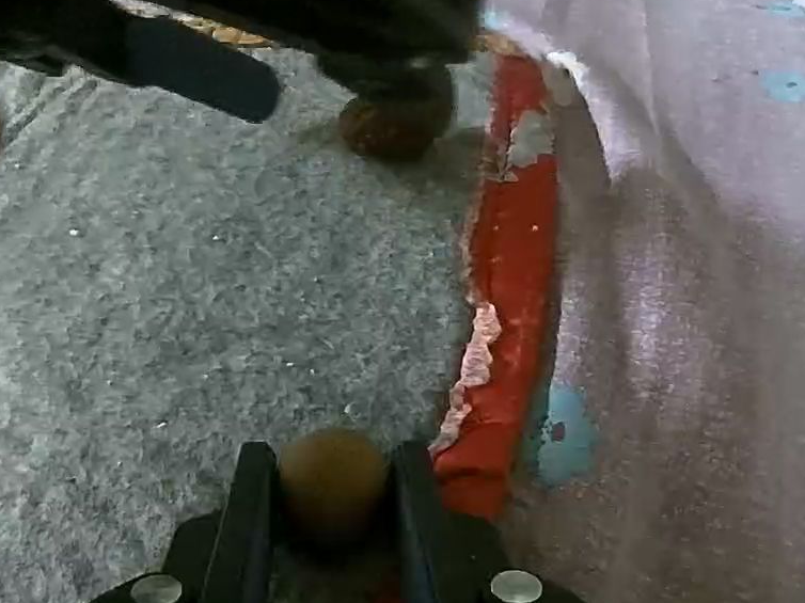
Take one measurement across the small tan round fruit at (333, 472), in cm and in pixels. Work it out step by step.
Real span ≈ 2.1 cm
Edges: (324, 430), (349, 544)
Span in pixels = √((349 − 324)² + (544 − 430)²) = 117 px
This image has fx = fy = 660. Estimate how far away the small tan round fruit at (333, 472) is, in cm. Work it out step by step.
Distance from the camera = focal length × real span / span in pixels = 660 × 2.1 / 117 = 11.8 cm
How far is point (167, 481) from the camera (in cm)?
13.5
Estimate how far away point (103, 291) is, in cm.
17.6
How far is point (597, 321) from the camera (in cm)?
14.1
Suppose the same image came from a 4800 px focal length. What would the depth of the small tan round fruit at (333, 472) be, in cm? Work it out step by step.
Distance from the camera = focal length × real span / span in pixels = 4800 × 2.1 / 117 = 86.2 cm
